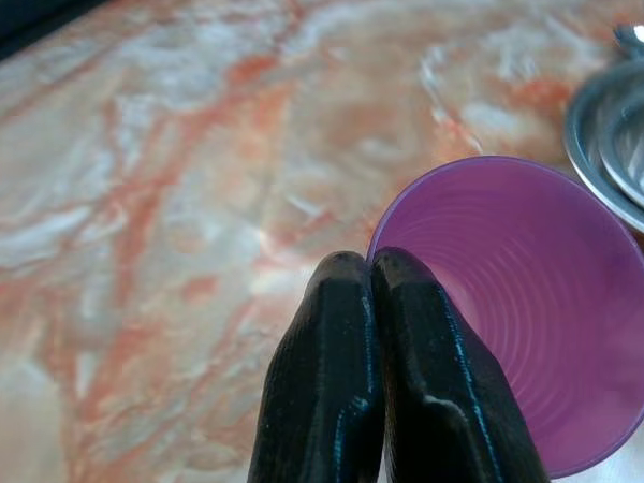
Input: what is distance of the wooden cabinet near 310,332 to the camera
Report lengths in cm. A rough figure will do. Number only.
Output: Not in the image
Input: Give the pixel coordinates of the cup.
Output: 531,311
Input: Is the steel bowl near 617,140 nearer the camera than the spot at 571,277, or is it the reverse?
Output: spot at 571,277
